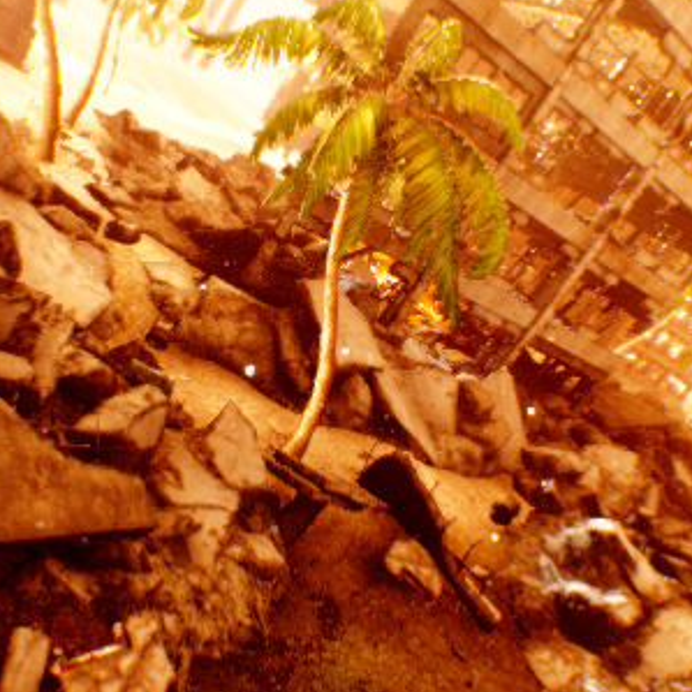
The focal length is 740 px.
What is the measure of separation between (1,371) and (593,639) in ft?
40.1

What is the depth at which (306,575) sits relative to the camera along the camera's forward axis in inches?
486

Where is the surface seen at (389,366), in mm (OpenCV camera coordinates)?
(1110, 490, 20252)

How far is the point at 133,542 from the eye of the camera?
9484mm

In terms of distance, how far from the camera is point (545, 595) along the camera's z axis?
15.8 meters

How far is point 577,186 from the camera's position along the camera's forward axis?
107 feet

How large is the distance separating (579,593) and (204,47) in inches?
488

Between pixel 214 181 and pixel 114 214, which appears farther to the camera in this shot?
pixel 214 181

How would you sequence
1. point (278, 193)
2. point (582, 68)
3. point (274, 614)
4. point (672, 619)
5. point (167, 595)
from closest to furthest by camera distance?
1. point (167, 595)
2. point (274, 614)
3. point (278, 193)
4. point (672, 619)
5. point (582, 68)

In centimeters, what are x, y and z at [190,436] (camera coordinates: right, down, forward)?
(-256, 143, 1198)

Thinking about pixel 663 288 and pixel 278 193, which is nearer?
pixel 278 193

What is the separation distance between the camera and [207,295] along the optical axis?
17426mm

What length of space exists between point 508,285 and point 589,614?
10.7 meters

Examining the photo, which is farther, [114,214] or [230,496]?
[114,214]

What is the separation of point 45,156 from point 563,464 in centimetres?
1720

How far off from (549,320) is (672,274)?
513 cm

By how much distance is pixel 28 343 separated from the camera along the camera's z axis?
9898mm

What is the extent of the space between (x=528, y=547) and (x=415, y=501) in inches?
165

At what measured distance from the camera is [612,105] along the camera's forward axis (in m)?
21.1

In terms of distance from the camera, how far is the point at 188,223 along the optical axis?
22.2 meters

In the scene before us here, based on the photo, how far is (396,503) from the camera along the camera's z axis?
1466 cm

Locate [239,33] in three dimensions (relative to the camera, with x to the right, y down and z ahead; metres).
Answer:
(-1.79, -5.19, 11.83)

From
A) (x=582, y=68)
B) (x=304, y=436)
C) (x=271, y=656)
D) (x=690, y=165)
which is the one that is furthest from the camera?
(x=690, y=165)
